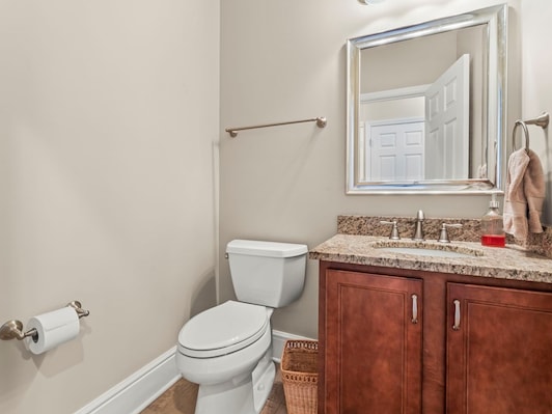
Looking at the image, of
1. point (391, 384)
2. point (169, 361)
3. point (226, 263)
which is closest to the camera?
point (391, 384)

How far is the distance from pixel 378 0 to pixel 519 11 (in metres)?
0.63

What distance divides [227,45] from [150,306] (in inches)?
66.7

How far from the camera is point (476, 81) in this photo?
54.6 inches

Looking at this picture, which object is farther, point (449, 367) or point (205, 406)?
point (205, 406)

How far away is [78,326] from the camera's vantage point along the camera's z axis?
3.39 ft

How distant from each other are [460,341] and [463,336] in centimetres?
2

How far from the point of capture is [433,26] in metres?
1.43

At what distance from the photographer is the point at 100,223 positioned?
1.23m

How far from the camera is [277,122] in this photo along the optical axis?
1771 mm

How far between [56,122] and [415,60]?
1.67m

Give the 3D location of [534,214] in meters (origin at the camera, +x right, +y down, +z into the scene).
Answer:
(0.95, 0.03, 1.06)

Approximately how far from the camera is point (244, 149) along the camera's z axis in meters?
1.88

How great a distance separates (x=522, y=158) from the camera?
1069 mm

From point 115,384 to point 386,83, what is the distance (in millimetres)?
1989

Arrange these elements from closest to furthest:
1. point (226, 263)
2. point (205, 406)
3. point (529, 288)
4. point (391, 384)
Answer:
point (529, 288)
point (391, 384)
point (205, 406)
point (226, 263)

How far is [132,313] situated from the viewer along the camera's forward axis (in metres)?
1.38

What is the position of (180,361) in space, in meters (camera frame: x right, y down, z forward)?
(-0.38, 0.61, 1.13)

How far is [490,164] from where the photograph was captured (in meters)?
1.37

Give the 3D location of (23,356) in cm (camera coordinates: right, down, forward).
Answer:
(-87, 52, 99)

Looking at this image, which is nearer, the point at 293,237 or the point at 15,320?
the point at 15,320

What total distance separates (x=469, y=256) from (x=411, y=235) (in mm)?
312

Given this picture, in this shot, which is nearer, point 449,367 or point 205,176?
point 449,367
